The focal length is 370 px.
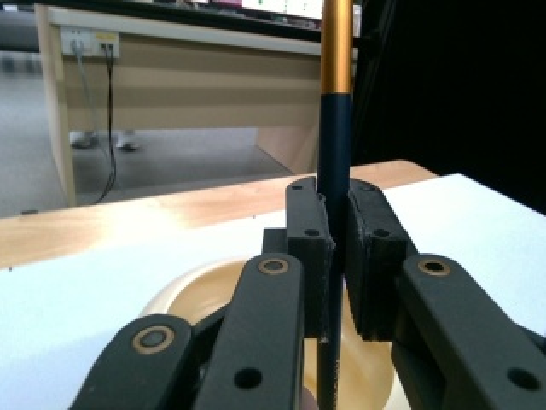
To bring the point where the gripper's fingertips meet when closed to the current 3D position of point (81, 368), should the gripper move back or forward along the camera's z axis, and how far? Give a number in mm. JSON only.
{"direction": "forward", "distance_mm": 96}

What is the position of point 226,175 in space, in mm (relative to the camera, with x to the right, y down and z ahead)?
(-246, -159, 1981)

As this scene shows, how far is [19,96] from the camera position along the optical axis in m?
2.576

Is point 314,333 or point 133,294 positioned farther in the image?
point 133,294

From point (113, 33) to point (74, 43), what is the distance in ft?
0.411

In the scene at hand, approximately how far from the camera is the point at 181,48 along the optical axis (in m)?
1.382

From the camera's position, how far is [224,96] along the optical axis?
1.571m

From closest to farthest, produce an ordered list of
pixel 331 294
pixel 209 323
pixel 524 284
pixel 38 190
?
pixel 209 323
pixel 331 294
pixel 524 284
pixel 38 190

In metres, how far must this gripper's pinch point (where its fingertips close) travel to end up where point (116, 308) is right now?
0.191

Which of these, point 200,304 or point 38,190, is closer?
point 200,304

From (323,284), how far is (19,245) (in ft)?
1.019

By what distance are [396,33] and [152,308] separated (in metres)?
1.462

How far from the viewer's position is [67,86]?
1.273 m

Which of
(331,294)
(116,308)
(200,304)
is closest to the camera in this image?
(331,294)

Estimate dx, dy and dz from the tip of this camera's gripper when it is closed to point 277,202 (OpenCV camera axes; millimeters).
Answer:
(-11, -9, 333)

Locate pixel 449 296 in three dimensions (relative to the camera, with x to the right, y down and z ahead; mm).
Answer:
(31, 16, 63)

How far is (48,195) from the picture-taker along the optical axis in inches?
63.28

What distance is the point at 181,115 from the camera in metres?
1.522

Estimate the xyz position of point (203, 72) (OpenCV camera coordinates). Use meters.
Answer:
(-0.271, -0.524, 1.473)

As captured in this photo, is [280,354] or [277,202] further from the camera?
[277,202]

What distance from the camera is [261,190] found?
47.0 cm

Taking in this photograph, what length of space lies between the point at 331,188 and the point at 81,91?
1.427 meters

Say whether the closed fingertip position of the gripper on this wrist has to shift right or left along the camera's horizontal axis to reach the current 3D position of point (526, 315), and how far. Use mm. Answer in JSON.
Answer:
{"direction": "right", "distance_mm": 200}

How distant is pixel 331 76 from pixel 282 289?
5.9cm

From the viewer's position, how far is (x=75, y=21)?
1.176 meters

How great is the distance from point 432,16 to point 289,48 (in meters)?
0.583

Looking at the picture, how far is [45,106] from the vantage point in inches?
97.89
